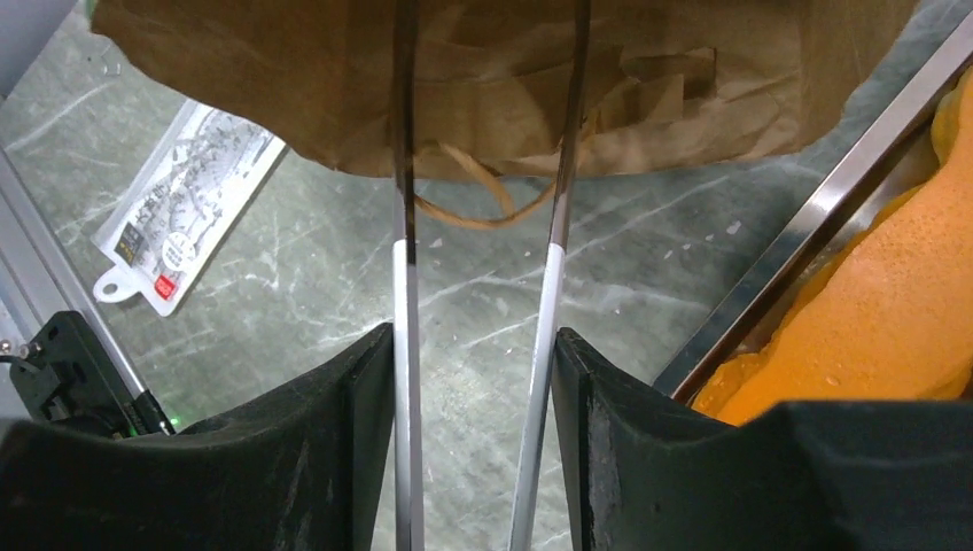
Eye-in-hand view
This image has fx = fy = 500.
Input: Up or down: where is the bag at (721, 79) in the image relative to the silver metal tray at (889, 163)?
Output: Up.
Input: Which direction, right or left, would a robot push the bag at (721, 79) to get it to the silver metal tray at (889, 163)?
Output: Right.
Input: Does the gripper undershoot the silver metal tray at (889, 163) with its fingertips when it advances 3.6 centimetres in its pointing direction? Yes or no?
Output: Yes.
